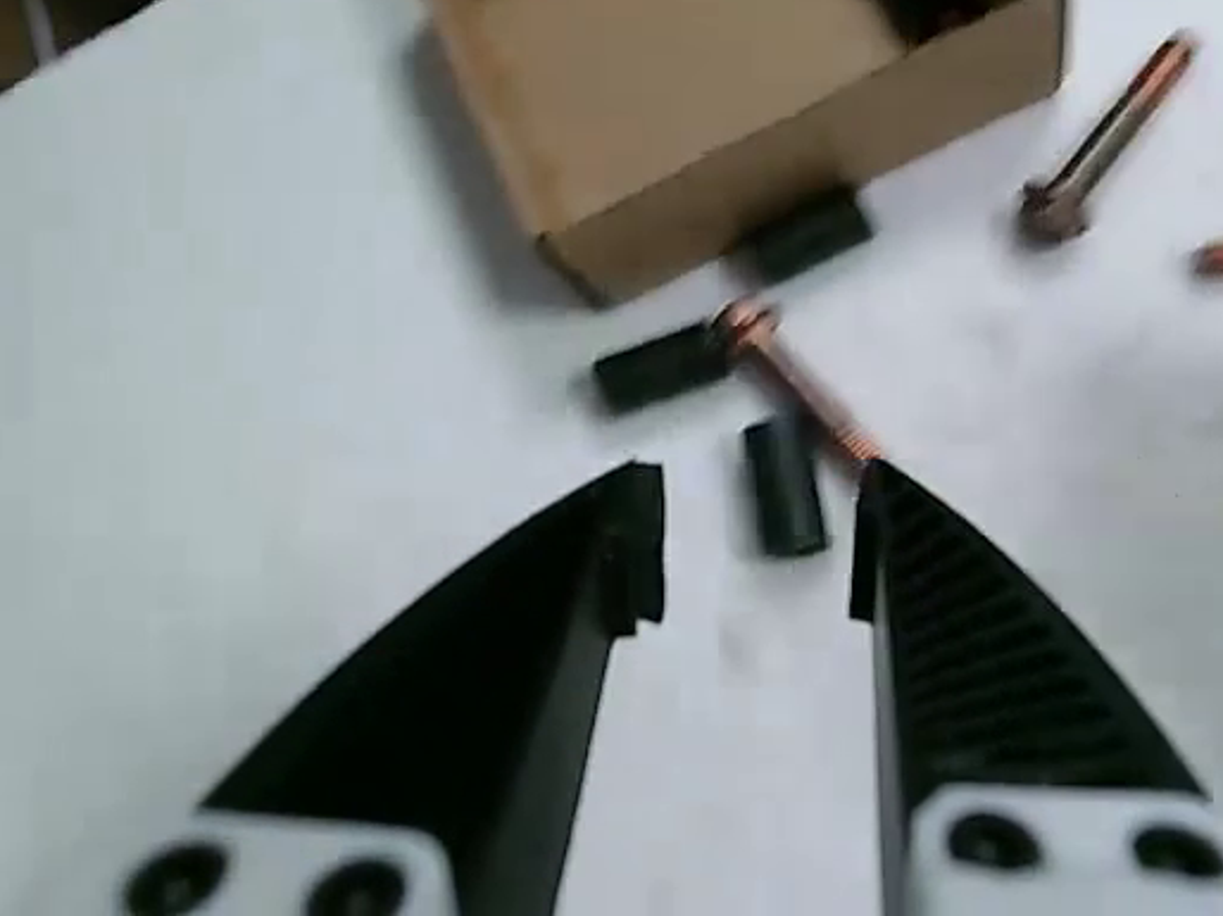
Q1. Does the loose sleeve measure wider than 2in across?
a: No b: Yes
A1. a

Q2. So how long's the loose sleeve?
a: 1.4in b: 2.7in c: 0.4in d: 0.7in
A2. a

